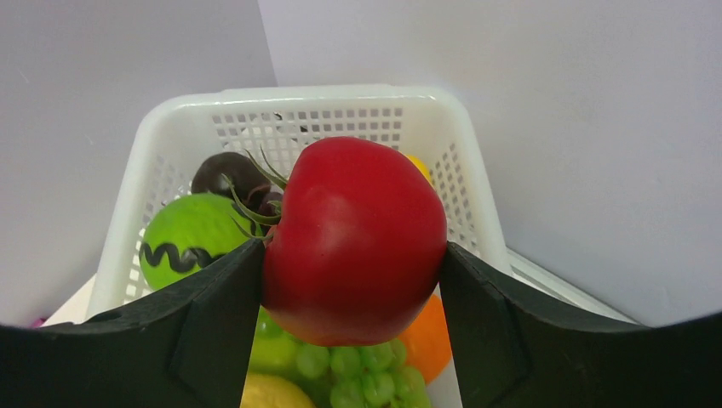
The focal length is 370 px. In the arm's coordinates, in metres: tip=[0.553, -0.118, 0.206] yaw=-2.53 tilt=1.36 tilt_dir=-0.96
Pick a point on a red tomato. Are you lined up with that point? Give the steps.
Red tomato: at (353, 239)
Spot straight below the gripper: (350, 248)
Gap right in the image ≈ 0.001 m
Gap up in the image ≈ -0.012 m (measured in the arm's xy plane; from this camera angle, the point appears above the landing spot)
Image right, in the arm's axes = (cos(yaw), sin(yaw)) = (cos(-2.53), sin(-2.53)) = (-0.819, -0.574)
Image up, in the arm's axes = (-sin(yaw), cos(yaw)) = (0.574, -0.819)
Move = gap right * image right + gap up * image up = 0.001 * (-0.819, -0.574) + (-0.012) * (0.574, -0.819) = (-0.008, 0.009) m
New position = tip + move = (0.553, -0.118) + (-0.008, 0.009) = (0.545, -0.109) m
Distance to move = sqrt((-0.008)^2 + 0.009^2) = 0.012 m
Lined up (within 0.02 m)? 0.012 < 0.02, so yes
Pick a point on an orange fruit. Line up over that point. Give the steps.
Orange fruit: at (426, 341)
Spot straight below the gripper: (350, 248)
Gap right in the image ≈ 0.052 m
Gap up in the image ≈ -0.020 m
Image right, in the arm's axes = (cos(yaw), sin(yaw)) = (cos(-2.53), sin(-2.53)) = (-0.819, -0.574)
Image up, in the arm's axes = (-sin(yaw), cos(yaw)) = (0.574, -0.819)
Move = gap right * image right + gap up * image up = 0.052 * (-0.819, -0.574) + (-0.020) * (0.574, -0.819) = (-0.054, -0.013) m
New position = tip + move = (0.553, -0.118) + (-0.054, -0.013) = (0.499, -0.131) m
Distance to move = sqrt((-0.054)^2 + (-0.013)^2) = 0.056 m
Already lined up (within 0.02 m)? 0.056 >= 0.02, so no
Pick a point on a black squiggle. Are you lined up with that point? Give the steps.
Black squiggle: at (177, 262)
Spot straight below the gripper: (350, 248)
Gap right in the image ≈ -0.105 m
Gap up in the image ≈ 0.019 m (measured in the arm's xy plane; from this camera angle, the point appears below the landing spot)
Image right, in the arm's axes = (cos(yaw), sin(yaw)) = (cos(-2.53), sin(-2.53)) = (-0.819, -0.574)
Image up, in the arm's axes = (-sin(yaw), cos(yaw)) = (0.574, -0.819)
Move = gap right * image right + gap up * image up = -0.105 * (-0.819, -0.574) + 0.019 * (0.574, -0.819) = (0.097, 0.045) m
New position = tip + move = (0.553, -0.118) + (0.097, 0.045) = (0.650, -0.073) m
Distance to move = sqrt(0.097^2 + 0.045^2) = 0.107 m
Lined up (within 0.02 m)? 0.107 >= 0.02, so no
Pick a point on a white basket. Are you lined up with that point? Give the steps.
White basket: at (307, 97)
Spot straight below the gripper: (350, 248)
Gap right in the image ≈ -0.038 m
Gap up in the image ≈ 0.167 m
Image right, in the arm's axes = (cos(yaw), sin(yaw)) = (cos(-2.53), sin(-2.53)) = (-0.819, -0.574)
Image up, in the arm's axes = (-sin(yaw), cos(yaw)) = (0.574, -0.819)
Move = gap right * image right + gap up * image up = -0.038 * (-0.819, -0.574) + 0.167 * (0.574, -0.819) = (0.127, -0.115) m
New position = tip + move = (0.553, -0.118) + (0.127, -0.115) = (0.680, -0.233) m
Distance to move = sqrt(0.127^2 + (-0.115)^2) = 0.171 m
Lined up (within 0.02 m)? 0.171 >= 0.02, so no
